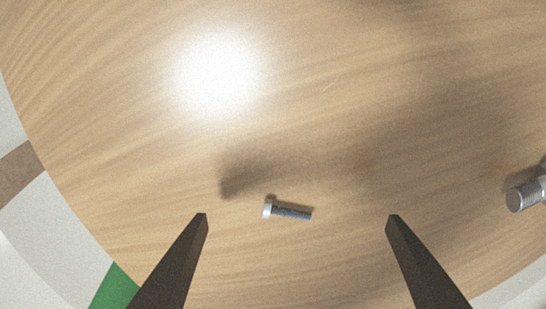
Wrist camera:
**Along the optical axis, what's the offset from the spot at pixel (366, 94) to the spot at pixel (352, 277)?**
By about 66 millimeters.

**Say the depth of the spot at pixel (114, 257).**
Roughly 181 millimeters from the viewpoint.

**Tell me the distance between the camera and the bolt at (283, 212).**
About 135 millimeters.

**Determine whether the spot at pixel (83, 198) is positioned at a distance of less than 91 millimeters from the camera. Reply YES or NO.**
NO

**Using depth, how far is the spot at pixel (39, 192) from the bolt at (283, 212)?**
Looks like 2341 millimeters.

